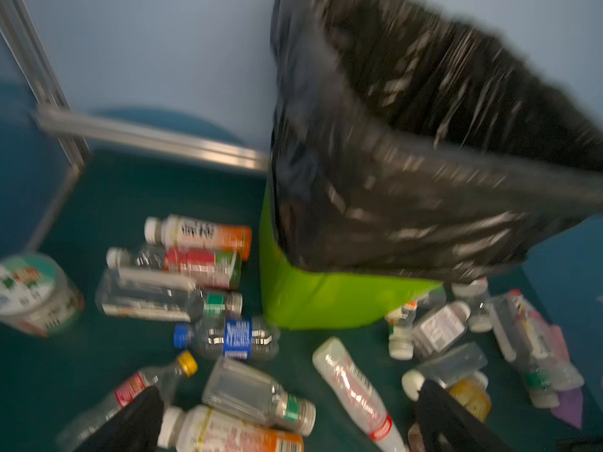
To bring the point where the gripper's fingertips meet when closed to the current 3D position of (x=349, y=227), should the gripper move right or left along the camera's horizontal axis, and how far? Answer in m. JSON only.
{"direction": "right", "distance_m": 0.043}

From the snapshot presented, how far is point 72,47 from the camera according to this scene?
41.4 cm

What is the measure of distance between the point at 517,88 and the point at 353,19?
7.98 inches

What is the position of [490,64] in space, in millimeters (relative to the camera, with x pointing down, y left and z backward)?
(-184, -232, -342)

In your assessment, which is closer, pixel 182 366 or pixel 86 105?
pixel 182 366

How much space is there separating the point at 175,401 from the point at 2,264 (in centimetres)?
27.6

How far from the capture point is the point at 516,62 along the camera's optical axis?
1.063 ft

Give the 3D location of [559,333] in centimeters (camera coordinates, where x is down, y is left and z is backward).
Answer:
(23.4, -59.6, -60.3)

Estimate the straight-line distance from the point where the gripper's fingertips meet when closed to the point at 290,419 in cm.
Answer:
31.2

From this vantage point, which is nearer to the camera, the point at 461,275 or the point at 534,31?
the point at 461,275

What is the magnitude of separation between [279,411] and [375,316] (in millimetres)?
217

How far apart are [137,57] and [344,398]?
2.011ft

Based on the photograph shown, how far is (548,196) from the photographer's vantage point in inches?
6.83

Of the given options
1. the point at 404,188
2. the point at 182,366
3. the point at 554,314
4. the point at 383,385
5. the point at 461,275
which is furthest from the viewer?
the point at 554,314

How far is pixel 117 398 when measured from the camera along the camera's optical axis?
0.915 ft

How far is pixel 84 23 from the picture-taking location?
392 millimetres

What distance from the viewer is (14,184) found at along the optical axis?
39.3 cm

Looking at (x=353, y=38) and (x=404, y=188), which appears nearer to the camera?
(x=404, y=188)

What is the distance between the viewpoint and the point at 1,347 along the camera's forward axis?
312mm

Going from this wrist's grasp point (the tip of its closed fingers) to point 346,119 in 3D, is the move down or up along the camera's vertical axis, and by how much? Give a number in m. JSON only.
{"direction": "up", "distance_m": 0.111}

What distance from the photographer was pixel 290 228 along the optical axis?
25.6 centimetres

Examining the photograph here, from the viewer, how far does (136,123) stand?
50.5 cm

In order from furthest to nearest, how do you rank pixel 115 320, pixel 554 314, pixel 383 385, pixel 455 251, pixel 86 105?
pixel 554 314 → pixel 86 105 → pixel 383 385 → pixel 115 320 → pixel 455 251

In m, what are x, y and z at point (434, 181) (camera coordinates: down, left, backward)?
(-0.023, -0.075, -0.151)

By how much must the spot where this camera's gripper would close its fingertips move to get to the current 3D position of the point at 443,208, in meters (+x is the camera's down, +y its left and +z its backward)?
(-0.068, -0.102, -0.090)

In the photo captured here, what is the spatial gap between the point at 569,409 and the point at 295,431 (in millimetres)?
577

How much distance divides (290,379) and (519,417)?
1.501ft
